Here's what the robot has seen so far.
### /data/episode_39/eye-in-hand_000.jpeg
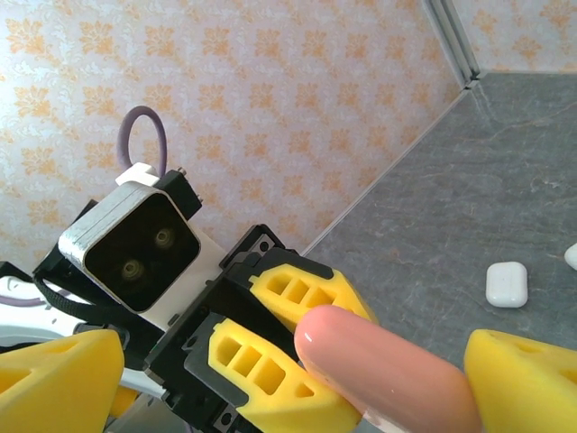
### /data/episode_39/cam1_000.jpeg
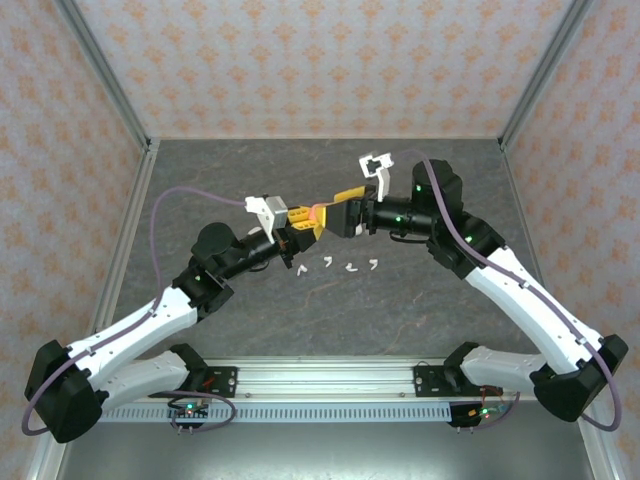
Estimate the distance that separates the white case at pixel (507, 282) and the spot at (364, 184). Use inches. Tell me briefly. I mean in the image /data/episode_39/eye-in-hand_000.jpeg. Close to 17.6 inches.
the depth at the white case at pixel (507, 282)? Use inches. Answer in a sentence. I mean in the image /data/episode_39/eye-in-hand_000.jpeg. The white case at pixel (507, 282) sits about 16.7 inches away.
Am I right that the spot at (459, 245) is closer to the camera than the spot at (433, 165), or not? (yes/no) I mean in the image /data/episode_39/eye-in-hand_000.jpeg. yes
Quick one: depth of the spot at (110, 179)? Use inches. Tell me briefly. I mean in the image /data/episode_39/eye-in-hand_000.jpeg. About 25.0 inches.
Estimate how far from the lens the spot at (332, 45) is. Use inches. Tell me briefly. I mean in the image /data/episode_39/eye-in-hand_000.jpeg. About 27.2 inches from the camera.
